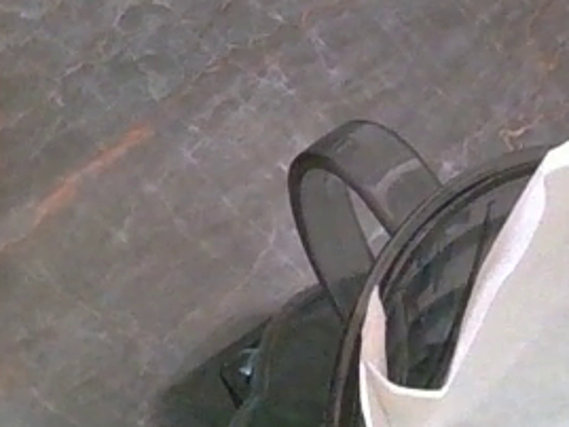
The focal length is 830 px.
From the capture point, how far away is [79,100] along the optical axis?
0.980 feet

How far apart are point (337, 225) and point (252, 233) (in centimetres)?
14.6

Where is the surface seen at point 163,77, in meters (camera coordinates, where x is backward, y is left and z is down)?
(-0.312, 0.045, -0.051)

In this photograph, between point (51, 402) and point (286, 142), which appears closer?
point (51, 402)

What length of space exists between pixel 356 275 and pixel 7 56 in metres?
0.18

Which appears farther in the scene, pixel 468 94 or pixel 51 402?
pixel 468 94

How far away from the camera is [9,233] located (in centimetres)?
27.8

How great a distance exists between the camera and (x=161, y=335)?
285 millimetres

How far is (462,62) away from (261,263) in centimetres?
13.2

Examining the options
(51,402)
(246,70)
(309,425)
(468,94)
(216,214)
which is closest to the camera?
(309,425)

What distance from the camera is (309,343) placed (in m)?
0.19

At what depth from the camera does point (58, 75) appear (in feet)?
0.98

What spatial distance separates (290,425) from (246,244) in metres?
0.13

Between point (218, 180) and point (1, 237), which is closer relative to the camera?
point (1, 237)

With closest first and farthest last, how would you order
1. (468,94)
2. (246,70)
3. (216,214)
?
1. (216,214)
2. (246,70)
3. (468,94)

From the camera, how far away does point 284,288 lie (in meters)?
0.30

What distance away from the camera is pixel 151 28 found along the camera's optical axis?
316 mm

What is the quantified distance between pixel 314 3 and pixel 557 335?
0.22 meters

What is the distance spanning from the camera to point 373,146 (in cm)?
14.3

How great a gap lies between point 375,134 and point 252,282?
161mm

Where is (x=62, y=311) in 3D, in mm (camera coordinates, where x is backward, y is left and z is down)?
(-276, 73, 32)

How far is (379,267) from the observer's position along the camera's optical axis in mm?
124

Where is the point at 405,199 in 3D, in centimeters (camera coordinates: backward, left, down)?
(-13.9, -2.0, -0.2)
